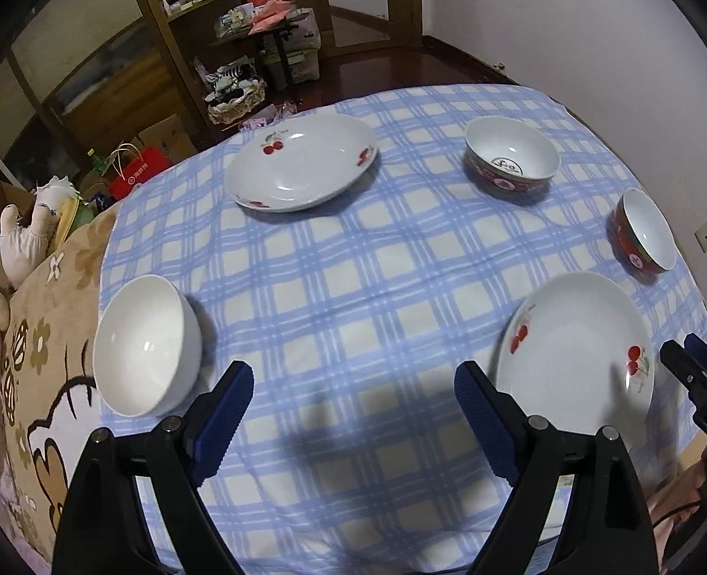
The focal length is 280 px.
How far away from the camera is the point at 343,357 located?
22.7cm

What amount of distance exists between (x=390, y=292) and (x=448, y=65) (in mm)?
1930

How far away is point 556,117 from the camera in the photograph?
33.7 centimetres

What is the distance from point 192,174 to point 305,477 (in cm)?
42.0

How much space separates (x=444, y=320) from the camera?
0.23 meters

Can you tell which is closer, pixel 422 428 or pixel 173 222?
pixel 422 428

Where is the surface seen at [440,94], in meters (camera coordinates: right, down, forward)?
(0.140, -0.311, 0.365)

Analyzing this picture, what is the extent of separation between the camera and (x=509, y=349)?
7.63 inches

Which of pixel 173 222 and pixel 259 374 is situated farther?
pixel 173 222

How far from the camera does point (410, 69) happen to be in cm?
133.0

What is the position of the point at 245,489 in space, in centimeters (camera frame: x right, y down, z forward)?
(-9.3, 17.2, 18.4)

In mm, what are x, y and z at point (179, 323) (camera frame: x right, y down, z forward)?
(-177, 37, 249)

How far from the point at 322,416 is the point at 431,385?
91mm

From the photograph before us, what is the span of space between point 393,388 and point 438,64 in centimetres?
198.0

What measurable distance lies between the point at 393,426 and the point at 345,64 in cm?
194.2

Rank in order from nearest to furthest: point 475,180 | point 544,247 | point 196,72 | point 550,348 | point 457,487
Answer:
1. point 457,487
2. point 550,348
3. point 544,247
4. point 475,180
5. point 196,72

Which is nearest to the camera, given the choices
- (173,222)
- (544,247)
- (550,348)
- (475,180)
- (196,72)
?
(550,348)

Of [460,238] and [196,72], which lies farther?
[196,72]

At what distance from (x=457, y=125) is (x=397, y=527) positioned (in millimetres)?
458

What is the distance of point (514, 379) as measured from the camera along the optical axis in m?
0.20

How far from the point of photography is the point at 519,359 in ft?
0.65

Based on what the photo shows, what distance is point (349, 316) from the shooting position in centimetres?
24.0

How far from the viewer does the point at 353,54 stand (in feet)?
4.84
